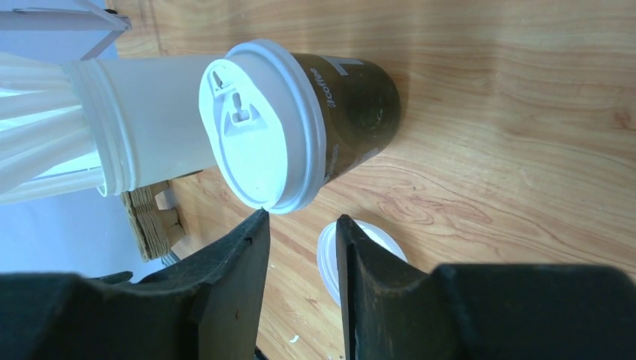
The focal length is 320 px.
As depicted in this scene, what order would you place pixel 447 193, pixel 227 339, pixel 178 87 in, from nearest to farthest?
pixel 227 339
pixel 447 193
pixel 178 87

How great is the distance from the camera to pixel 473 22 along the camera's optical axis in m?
0.163

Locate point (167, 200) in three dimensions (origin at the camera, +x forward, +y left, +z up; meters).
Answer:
(0.704, 0.323, -0.049)

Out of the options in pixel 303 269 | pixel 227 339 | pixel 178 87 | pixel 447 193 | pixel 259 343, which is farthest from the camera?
pixel 259 343

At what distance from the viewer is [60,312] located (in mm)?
34

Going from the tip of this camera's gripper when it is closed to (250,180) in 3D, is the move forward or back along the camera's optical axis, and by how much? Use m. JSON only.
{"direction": "forward", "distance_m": 0.022}

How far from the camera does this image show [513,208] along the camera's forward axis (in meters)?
0.175

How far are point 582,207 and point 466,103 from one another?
75mm

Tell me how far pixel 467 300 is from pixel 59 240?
3.142 feet

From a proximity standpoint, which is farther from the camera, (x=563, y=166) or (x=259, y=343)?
(x=259, y=343)

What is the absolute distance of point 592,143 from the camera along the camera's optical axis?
0.142 meters

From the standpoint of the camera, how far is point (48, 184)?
0.678 ft

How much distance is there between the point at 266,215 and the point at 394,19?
0.143 meters

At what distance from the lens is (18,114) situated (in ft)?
0.619

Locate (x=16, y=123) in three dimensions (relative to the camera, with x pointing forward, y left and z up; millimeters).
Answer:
(194, 181, 33)

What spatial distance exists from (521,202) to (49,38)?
0.577 metres

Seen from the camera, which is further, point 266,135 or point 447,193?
point 447,193

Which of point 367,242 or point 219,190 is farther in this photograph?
point 219,190

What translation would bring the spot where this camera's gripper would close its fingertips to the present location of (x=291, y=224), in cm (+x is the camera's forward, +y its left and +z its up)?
(20.2, 2.0, -3.2)

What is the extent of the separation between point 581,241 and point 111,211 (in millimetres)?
919

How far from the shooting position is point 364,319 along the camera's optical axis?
0.062 meters

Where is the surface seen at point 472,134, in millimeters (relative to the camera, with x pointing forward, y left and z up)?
(180, -88, 25)

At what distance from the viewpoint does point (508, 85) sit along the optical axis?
16.0 centimetres

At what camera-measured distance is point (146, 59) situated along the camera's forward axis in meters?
0.261

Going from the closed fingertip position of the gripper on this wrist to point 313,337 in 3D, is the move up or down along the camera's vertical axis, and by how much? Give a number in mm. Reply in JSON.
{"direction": "down", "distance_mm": 173}

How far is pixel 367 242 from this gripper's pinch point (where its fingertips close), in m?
0.052

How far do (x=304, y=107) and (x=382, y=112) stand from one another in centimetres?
6.7
